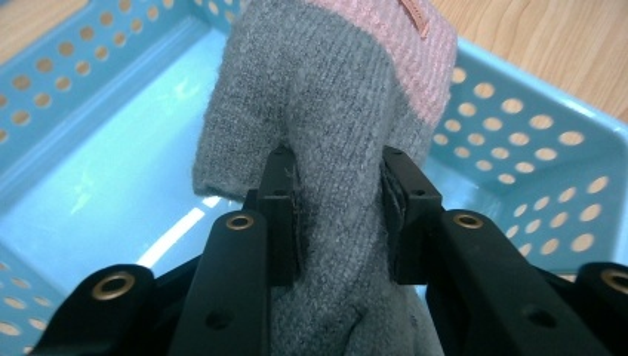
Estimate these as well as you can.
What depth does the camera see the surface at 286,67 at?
roughly 101 mm

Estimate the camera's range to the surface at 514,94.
roughly 148 mm

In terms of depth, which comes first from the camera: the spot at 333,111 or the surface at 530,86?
the spot at 333,111

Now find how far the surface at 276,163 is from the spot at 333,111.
roughly 23 mm

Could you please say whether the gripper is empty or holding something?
Holding something.

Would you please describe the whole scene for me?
A black two-fingered gripper is holding a soft knitted item, mostly grey with a pink section and a small tag. Behind it is a light blue plastic basket with round holes in its sides. The basket rests on a surface with a light wood grain.

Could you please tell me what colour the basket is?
The basket is light blue.

